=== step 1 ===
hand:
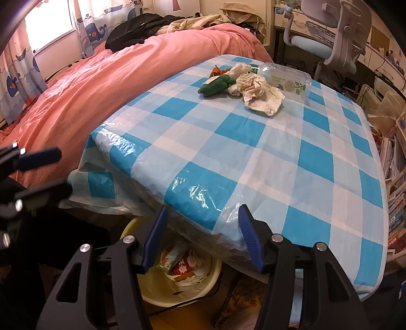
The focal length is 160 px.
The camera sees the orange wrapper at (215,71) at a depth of 27.3 centimeters.
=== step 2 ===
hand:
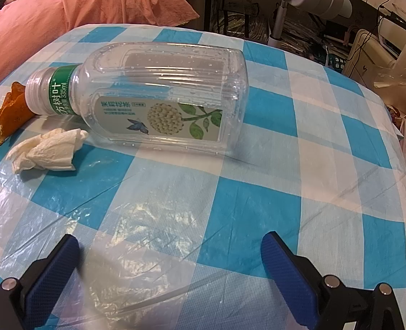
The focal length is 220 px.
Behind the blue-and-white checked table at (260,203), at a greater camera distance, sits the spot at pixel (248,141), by 2.8 centimeters.
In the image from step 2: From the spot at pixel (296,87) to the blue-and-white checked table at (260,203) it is 14.4 centimeters.
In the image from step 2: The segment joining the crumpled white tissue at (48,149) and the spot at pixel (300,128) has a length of 18.7 centimeters.
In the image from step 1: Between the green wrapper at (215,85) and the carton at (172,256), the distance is 48.7 centimeters.
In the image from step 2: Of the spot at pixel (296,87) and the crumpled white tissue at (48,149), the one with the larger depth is the spot at pixel (296,87).
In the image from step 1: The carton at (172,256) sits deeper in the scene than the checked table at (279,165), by 28.7 centimeters.
